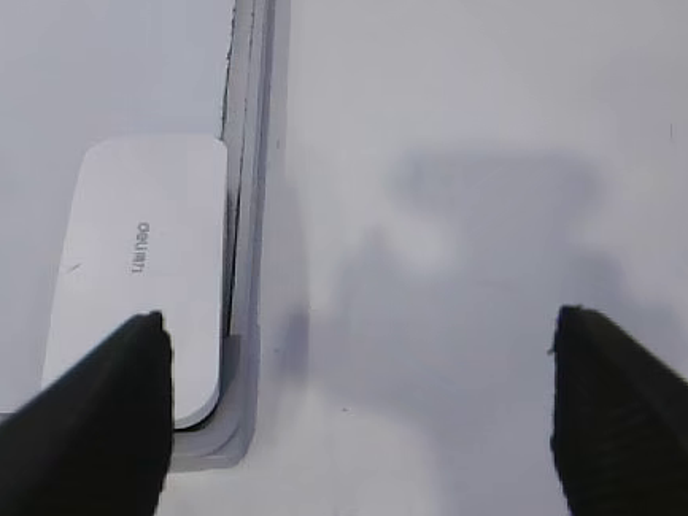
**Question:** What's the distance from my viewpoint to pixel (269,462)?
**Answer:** 311mm

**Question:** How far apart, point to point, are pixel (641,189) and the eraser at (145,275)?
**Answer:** 242mm

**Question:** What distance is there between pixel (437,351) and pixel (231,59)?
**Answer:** 193mm

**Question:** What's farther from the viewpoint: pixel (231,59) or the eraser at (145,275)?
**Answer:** pixel (231,59)

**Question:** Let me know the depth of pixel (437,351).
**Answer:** 337mm

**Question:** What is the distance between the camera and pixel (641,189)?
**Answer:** 385mm

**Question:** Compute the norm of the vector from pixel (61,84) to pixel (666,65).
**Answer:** 330mm

